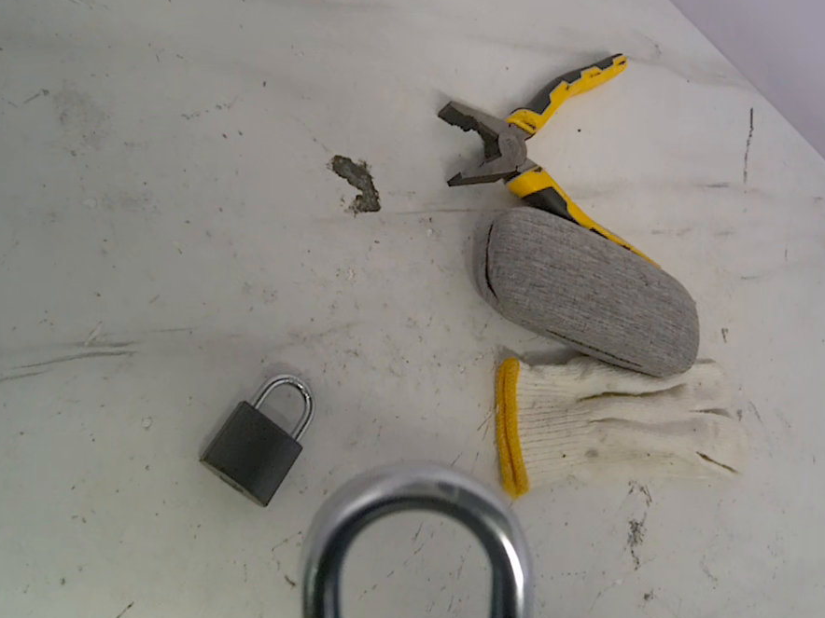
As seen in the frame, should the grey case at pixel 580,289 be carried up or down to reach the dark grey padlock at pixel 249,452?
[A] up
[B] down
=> B
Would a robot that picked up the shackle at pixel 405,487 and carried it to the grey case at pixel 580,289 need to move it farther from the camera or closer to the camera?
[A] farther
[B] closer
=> A
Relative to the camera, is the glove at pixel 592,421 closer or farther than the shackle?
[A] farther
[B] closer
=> A
